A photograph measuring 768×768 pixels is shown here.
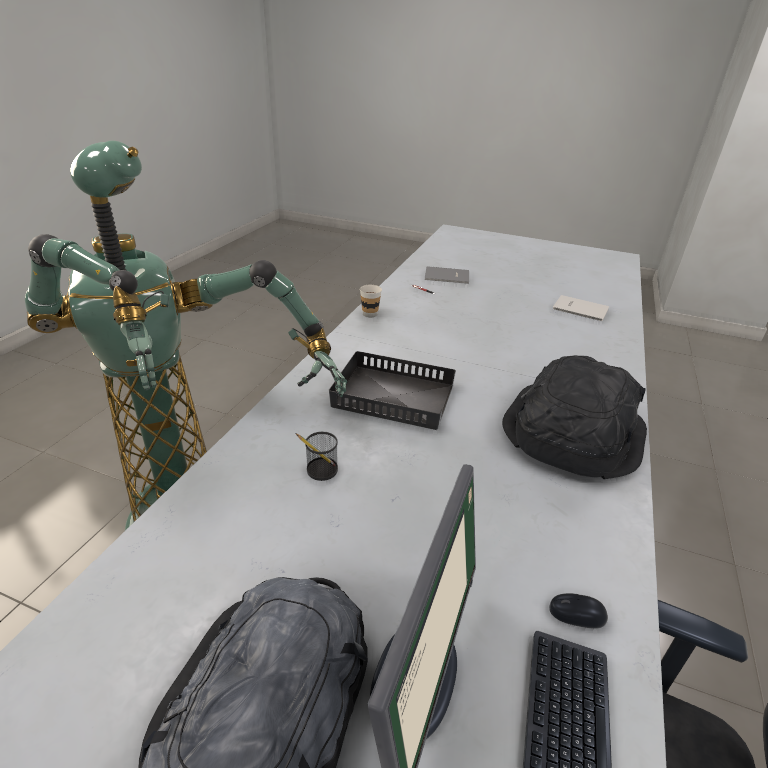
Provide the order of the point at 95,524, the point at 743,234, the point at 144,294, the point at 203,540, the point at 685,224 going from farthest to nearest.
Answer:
the point at 685,224
the point at 743,234
the point at 95,524
the point at 144,294
the point at 203,540

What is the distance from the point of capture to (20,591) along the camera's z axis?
1877mm

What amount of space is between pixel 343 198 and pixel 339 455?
14.493 ft

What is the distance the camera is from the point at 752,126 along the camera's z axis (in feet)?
10.34

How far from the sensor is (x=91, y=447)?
8.275 ft

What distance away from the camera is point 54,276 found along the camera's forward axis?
122.8 cm

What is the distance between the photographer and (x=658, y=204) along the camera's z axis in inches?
170.25

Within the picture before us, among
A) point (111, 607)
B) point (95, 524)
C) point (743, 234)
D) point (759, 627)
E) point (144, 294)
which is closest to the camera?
point (111, 607)

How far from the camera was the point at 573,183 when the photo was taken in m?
4.48

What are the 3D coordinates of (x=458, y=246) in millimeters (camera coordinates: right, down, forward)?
(413, -762, 2899)

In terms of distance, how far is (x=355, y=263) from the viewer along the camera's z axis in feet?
15.32

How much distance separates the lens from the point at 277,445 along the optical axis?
1.45 m

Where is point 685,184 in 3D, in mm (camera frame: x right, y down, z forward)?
(2410, -1595, 4185)

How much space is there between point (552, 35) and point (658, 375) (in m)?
2.75

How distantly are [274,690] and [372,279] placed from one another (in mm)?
3823

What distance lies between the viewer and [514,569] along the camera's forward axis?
3.756ft

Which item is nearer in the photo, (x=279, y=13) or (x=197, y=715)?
(x=197, y=715)

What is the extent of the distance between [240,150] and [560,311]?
12.457 feet

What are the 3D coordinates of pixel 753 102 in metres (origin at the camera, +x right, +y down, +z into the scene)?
(2.185, -1.664, 3.095)

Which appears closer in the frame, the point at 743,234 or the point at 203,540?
the point at 203,540

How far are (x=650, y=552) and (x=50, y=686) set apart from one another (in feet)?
4.04

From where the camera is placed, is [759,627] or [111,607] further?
[759,627]

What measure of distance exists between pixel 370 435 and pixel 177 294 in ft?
2.17
